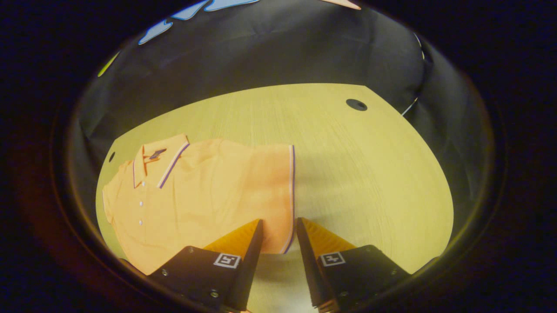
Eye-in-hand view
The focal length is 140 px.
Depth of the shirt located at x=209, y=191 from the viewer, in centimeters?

The depth is 15.9 cm.

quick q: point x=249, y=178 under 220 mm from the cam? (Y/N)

Y

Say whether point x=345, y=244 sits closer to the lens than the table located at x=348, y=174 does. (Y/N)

Y

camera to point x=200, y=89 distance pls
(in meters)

Close to 0.308 m.

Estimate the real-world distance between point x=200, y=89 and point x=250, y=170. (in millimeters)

I get 339 mm.

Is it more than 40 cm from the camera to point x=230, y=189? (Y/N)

N

